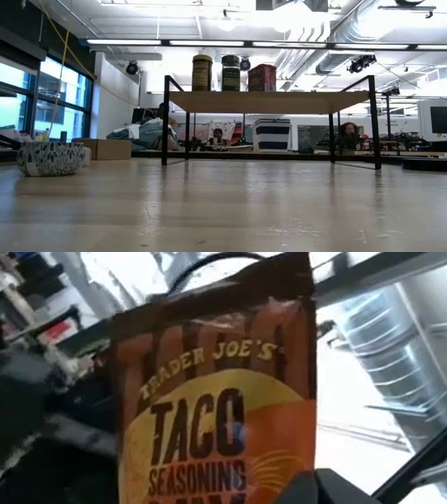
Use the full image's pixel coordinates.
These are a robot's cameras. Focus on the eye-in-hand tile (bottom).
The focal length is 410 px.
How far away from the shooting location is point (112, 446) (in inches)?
9.62

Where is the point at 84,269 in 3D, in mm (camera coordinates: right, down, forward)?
(-1464, -1149, 4729)

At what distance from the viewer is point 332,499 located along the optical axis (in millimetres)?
80

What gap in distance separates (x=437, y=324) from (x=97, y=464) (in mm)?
2323

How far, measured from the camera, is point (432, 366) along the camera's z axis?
227.0 cm

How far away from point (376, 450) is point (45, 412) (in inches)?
119.83

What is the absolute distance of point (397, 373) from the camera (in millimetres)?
2283

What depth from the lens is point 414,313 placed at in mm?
2235

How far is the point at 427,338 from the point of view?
2.273m

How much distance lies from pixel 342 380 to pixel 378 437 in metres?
0.497

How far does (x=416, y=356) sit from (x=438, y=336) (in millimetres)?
167

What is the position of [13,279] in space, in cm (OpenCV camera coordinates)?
(-205.2, -95.5, 441.6)

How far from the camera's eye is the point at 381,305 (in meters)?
2.129

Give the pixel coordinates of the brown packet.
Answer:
(211, 438)

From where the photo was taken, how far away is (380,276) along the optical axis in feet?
4.544
